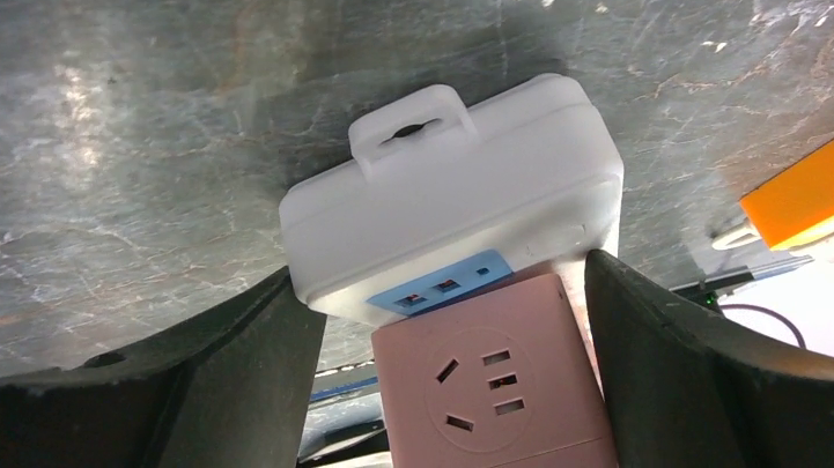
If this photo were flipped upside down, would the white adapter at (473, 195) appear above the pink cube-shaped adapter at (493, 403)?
no
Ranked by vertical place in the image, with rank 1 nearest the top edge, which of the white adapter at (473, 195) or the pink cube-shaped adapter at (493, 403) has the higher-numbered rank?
the pink cube-shaped adapter
